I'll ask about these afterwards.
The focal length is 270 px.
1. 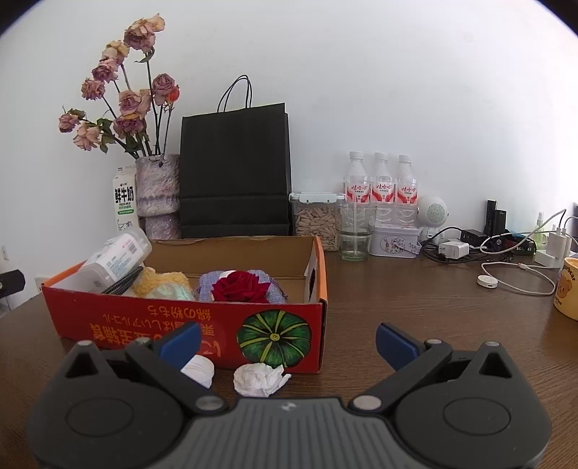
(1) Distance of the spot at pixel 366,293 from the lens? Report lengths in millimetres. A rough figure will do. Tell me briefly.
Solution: The spot at pixel 366,293 sits 374 mm from the camera.
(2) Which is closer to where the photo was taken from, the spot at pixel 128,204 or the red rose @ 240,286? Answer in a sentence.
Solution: From the camera's viewpoint, the closer of the spot at pixel 128,204 and the red rose @ 240,286 is the red rose @ 240,286.
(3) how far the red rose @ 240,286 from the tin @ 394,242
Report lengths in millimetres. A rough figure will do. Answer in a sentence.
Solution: The tin @ 394,242 lies at a distance from the red rose @ 240,286 of about 394 mm.
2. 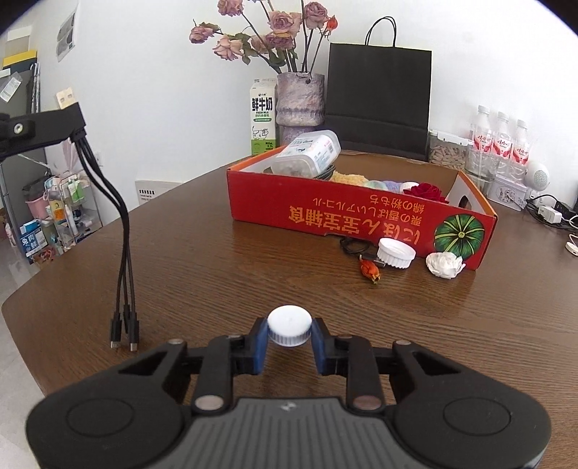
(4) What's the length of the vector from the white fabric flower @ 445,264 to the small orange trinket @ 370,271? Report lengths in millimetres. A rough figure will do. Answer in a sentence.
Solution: The Euclidean distance from the white fabric flower @ 445,264 to the small orange trinket @ 370,271 measures 85 mm.
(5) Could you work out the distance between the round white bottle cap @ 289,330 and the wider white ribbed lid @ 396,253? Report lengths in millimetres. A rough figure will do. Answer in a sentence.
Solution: The round white bottle cap @ 289,330 and the wider white ribbed lid @ 396,253 sit about 165 mm from each other.
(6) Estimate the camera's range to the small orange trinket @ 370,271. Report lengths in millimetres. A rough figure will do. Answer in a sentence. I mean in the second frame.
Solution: The camera sees the small orange trinket @ 370,271 at a depth of 244 mm.
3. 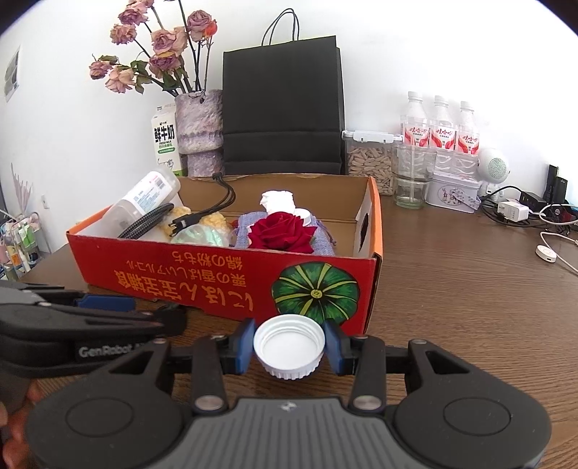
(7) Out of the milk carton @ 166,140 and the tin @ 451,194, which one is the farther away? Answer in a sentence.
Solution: For the milk carton @ 166,140 versus the tin @ 451,194, the deeper object is the milk carton.
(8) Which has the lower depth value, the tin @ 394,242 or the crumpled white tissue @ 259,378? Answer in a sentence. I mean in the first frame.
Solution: Of the two, the tin @ 394,242 and the crumpled white tissue @ 259,378, the one nearest the camera is the crumpled white tissue.
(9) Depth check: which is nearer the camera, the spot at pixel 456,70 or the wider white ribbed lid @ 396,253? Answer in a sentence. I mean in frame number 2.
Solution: Of the two, the spot at pixel 456,70 and the wider white ribbed lid @ 396,253, the one nearest the camera is the wider white ribbed lid @ 396,253.
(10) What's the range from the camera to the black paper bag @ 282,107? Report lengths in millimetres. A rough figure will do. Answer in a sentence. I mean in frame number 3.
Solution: Looking through the camera, the black paper bag @ 282,107 is about 468 mm away.
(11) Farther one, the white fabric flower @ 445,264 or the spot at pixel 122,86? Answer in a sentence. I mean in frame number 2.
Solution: Looking at the white fabric flower @ 445,264 and the spot at pixel 122,86, the one further back is the spot at pixel 122,86.
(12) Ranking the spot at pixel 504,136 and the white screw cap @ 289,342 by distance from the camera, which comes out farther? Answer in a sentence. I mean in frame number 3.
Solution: Out of the spot at pixel 504,136 and the white screw cap @ 289,342, the one further from the camera is the spot at pixel 504,136.
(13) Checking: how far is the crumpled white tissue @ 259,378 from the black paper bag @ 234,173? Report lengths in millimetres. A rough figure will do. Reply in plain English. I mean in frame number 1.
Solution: Straight-line distance, the crumpled white tissue @ 259,378 to the black paper bag @ 234,173: 463 mm.
